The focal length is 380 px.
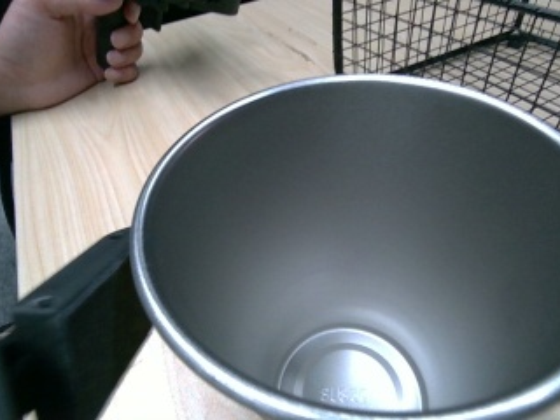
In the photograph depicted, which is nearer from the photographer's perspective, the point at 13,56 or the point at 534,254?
the point at 534,254

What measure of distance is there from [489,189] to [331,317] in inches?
2.86

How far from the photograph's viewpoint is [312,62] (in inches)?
14.30

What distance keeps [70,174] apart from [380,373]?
24.5 cm

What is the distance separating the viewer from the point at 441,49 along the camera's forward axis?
35.5cm

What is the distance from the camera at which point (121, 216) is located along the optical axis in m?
0.235

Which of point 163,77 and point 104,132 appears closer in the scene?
point 104,132

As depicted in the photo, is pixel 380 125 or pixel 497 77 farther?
pixel 497 77

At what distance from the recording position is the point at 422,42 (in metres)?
0.374

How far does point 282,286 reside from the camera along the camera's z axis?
0.390ft

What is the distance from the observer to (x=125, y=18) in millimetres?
327

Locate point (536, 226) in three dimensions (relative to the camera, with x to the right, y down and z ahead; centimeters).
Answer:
(5.0, 0.3, 7.3)

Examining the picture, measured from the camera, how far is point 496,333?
0.083 meters

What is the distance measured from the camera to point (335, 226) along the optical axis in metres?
0.114

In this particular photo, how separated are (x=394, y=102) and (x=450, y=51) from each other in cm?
30.5

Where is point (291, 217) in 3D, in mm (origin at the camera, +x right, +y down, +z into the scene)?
(3, 2, 108)

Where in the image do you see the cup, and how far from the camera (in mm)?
[378,245], 115 mm

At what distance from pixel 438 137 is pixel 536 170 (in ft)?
0.072
